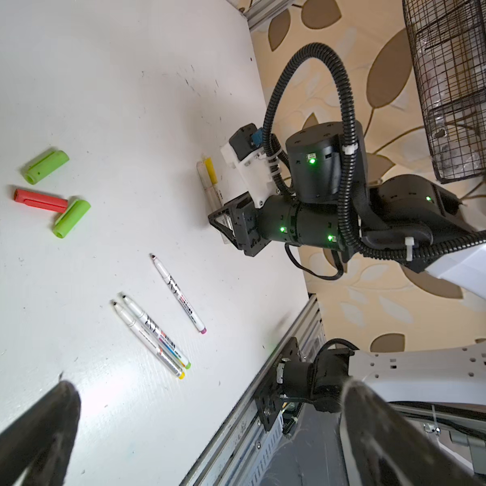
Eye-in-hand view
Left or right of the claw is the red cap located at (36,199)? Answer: left
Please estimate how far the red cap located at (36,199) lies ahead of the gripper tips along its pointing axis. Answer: 15.9 centimeters
